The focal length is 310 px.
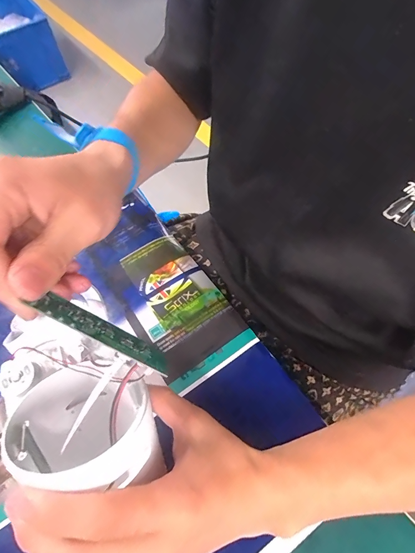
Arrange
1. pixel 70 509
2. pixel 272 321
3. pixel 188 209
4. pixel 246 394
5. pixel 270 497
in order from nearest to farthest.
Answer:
pixel 70 509
pixel 270 497
pixel 246 394
pixel 272 321
pixel 188 209

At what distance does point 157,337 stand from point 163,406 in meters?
0.098

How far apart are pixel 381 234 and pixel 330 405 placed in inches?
9.06

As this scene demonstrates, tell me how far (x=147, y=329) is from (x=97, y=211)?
0.159 m

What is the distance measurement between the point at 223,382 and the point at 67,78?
7.339 feet

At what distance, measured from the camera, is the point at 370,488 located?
207 mm

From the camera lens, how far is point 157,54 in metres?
0.311

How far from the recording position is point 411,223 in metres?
0.233

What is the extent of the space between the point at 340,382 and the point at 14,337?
0.364m

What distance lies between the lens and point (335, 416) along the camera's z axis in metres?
0.387

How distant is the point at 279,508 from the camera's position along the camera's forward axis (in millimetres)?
192

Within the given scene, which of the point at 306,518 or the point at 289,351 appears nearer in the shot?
the point at 306,518

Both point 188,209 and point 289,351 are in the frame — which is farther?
point 188,209

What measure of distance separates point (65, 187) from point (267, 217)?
210 mm

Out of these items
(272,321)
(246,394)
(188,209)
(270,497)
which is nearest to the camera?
(270,497)

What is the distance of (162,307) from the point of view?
0.314 metres

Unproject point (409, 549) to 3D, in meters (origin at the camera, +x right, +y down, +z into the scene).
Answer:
(0.141, 0.190, 0.217)

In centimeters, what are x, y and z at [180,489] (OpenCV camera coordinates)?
(-1.4, 10.9, 16.0)

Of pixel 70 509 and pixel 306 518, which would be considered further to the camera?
pixel 306 518

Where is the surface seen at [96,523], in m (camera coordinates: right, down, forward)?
(-0.050, 0.112, 0.141)

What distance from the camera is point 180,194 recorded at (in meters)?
0.538

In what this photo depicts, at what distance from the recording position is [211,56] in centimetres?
26.7

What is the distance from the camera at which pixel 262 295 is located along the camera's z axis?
37.7 centimetres
